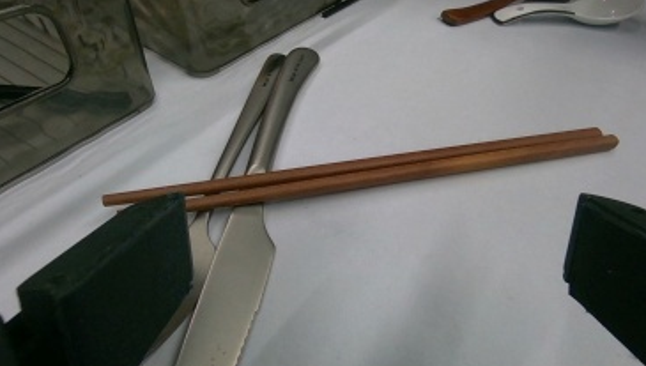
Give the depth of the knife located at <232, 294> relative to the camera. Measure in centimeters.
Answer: Roughly 13.8 centimeters.
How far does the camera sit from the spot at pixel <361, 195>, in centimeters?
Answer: Roughly 17.4 centimeters.
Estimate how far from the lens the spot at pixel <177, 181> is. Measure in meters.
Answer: Roughly 0.171 meters.
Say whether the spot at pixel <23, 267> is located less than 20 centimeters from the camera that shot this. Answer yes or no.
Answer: Yes.
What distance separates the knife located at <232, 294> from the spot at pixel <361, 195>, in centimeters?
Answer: Roughly 7.0 centimeters.
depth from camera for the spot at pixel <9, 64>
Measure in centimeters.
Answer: Roughly 20.9 centimeters.
